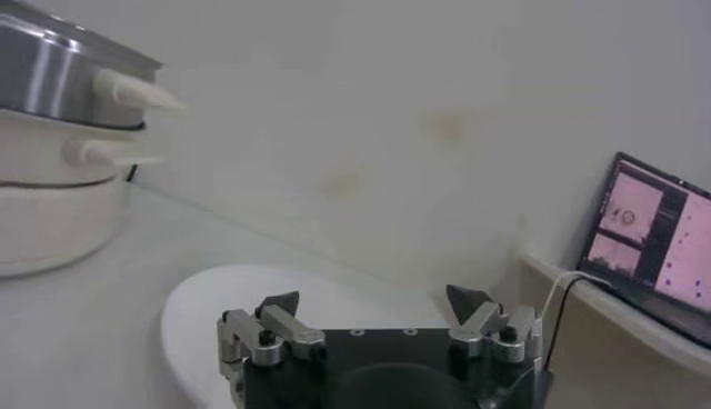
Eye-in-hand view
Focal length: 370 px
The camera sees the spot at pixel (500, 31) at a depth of 26.2 in.
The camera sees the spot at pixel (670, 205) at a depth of 29.2 in.
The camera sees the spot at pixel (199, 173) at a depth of 26.1 in.
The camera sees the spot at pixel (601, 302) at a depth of 20.3 in.
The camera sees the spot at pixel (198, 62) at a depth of 24.9 in.
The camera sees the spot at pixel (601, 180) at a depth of 29.1 in.
